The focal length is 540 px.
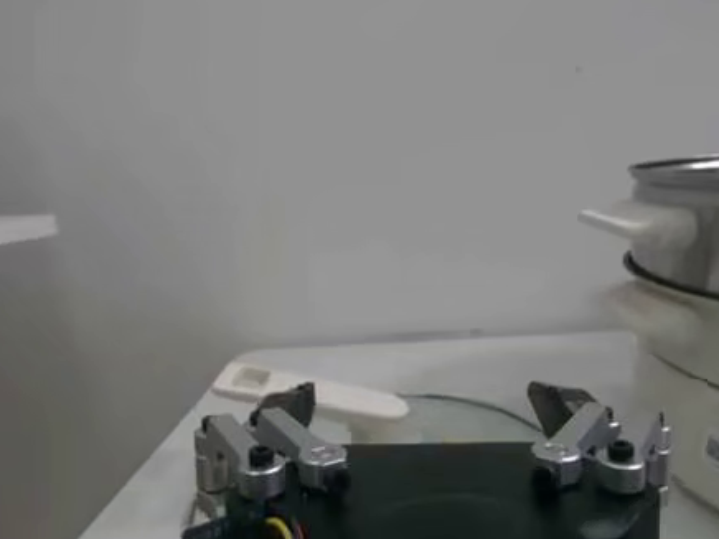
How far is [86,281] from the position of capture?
77.3cm

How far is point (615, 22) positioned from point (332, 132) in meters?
0.365

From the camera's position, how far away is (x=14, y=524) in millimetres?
885

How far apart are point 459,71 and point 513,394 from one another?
0.386 metres

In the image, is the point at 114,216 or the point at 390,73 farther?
the point at 114,216

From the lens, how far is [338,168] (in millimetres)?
696

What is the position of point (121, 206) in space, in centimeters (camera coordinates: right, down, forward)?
(-31.6, -8.4, 74.2)

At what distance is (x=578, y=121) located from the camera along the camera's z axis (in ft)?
2.122

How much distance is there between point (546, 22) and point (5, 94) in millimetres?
691

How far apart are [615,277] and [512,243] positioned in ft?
0.472

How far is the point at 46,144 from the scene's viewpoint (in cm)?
73.4

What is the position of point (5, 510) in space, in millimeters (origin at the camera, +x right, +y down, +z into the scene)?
(-550, 375, 880)

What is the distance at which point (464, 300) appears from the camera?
2.345 feet

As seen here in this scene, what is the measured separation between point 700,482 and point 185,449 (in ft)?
1.338

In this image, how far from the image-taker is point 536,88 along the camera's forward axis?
644 mm

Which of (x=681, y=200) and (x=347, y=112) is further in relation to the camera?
(x=347, y=112)

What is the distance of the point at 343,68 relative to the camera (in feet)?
2.189

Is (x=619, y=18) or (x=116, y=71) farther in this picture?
(x=116, y=71)

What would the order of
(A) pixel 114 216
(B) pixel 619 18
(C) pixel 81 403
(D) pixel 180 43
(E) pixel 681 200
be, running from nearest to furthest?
(E) pixel 681 200
(B) pixel 619 18
(D) pixel 180 43
(A) pixel 114 216
(C) pixel 81 403

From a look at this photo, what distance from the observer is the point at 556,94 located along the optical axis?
64.3cm

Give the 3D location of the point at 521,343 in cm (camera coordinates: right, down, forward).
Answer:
(20.5, 9.3, 66.8)

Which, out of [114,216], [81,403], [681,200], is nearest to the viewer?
[681,200]

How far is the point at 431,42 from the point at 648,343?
0.445 metres
